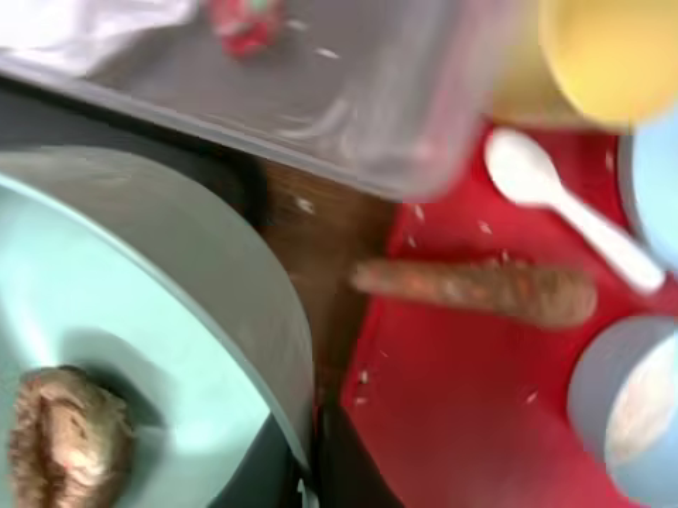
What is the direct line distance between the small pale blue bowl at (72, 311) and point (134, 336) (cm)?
1.9 cm
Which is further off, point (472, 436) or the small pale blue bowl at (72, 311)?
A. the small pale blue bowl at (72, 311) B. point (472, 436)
B.
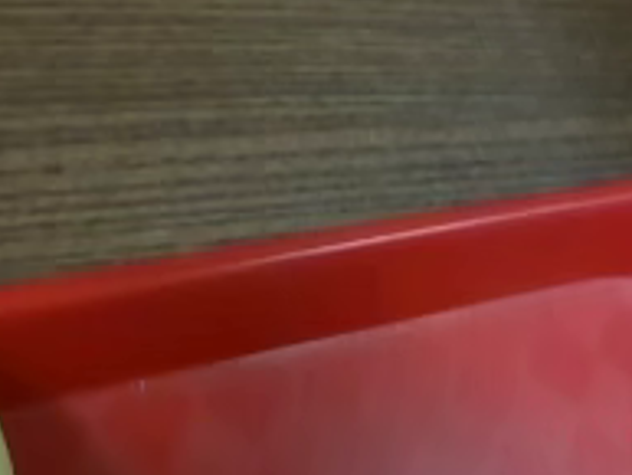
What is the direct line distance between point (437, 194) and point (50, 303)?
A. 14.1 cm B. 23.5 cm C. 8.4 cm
C.
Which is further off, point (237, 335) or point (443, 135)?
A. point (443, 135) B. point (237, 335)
A.
